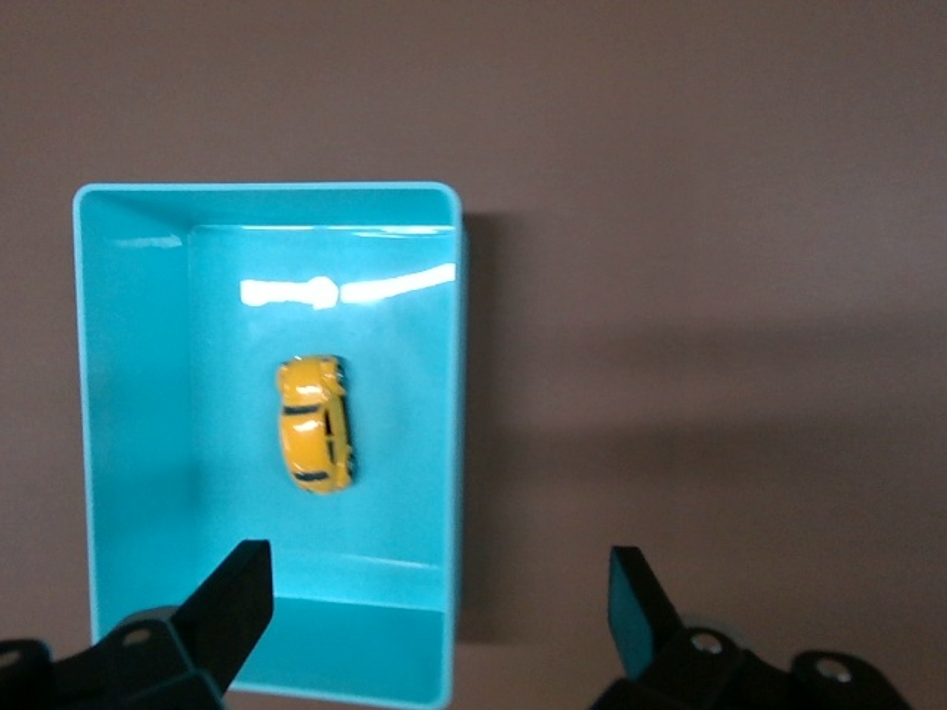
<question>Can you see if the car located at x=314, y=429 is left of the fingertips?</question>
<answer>Yes.</answer>
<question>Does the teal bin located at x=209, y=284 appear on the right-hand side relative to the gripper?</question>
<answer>No.</answer>
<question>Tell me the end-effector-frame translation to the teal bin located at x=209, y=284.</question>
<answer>202 millimetres left, 97 millimetres up and 295 millimetres forward.</answer>
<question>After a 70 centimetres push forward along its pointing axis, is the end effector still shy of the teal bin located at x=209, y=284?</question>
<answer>No.</answer>
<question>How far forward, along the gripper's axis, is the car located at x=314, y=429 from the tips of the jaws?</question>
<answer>Approximately 251 millimetres.</answer>
